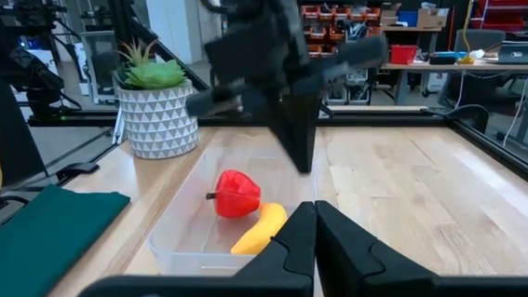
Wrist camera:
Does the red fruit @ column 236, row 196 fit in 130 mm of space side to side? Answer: yes
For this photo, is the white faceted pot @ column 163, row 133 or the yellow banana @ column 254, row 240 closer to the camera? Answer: Closer: the yellow banana
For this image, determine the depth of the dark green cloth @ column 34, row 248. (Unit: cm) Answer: Around 32.3 cm.
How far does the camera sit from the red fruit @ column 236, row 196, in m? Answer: Roughly 0.363 m.
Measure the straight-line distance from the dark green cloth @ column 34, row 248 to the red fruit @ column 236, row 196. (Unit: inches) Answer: ~8.7 in
